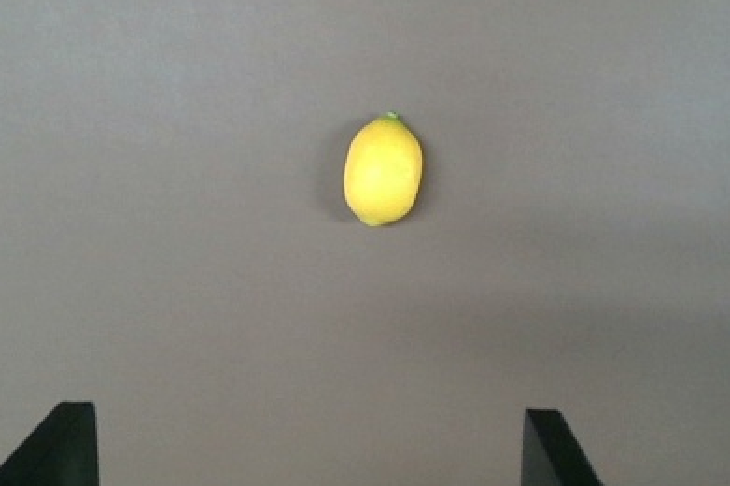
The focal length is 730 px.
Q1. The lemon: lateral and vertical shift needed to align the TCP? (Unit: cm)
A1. right: 2.9, up: 2.1

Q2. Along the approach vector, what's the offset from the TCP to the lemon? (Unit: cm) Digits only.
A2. 41.2

